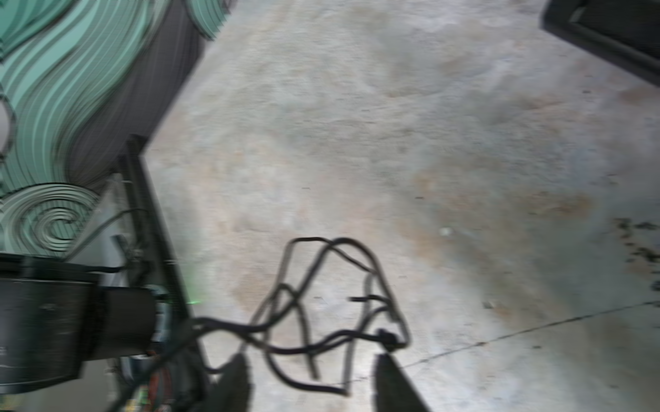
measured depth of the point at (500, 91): 19.8 cm
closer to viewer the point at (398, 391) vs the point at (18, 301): The point at (398, 391)
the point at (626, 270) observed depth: 15.1 cm
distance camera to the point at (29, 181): 45.2 cm
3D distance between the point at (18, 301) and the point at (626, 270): 36.8 cm
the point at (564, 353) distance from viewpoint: 15.7 cm
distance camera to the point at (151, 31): 42.5 cm
